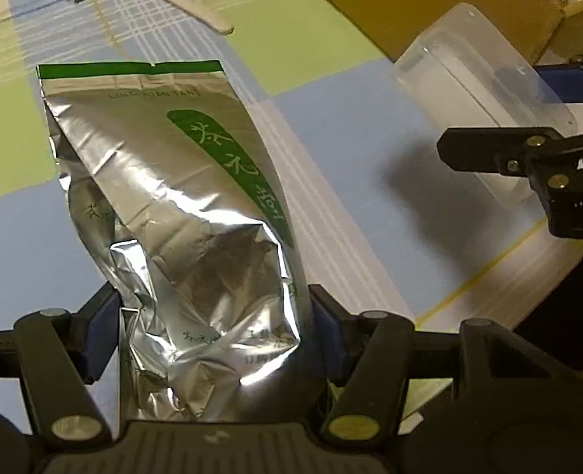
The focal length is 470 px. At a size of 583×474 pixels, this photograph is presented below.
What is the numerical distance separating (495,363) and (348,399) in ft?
0.123

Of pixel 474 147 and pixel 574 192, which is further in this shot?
pixel 474 147

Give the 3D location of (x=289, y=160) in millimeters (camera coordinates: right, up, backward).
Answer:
(-1, 47, -291)

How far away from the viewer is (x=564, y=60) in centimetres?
28.0

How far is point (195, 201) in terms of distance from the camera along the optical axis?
0.403 feet

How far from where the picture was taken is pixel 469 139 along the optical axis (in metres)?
0.174

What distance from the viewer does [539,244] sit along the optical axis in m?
0.301

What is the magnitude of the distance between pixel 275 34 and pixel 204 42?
55 millimetres

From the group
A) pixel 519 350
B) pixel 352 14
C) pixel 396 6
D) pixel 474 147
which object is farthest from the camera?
pixel 352 14

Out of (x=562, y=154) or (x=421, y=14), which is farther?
(x=421, y=14)

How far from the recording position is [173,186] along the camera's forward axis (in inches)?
4.87

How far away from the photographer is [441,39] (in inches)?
7.17

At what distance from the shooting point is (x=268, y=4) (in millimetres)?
350

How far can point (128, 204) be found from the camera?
0.123 meters

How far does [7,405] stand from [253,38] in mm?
293

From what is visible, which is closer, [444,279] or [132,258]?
[132,258]

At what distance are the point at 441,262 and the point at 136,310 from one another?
0.668 feet

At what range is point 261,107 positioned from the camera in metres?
0.304

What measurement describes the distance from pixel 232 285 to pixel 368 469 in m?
0.072

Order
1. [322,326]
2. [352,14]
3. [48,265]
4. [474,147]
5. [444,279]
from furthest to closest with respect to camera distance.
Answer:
[352,14], [444,279], [48,265], [474,147], [322,326]

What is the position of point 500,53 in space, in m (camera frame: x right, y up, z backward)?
(0.097, 0.078, -0.188)

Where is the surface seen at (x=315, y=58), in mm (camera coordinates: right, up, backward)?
(20, 130, -332)

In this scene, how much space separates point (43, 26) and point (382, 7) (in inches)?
10.27
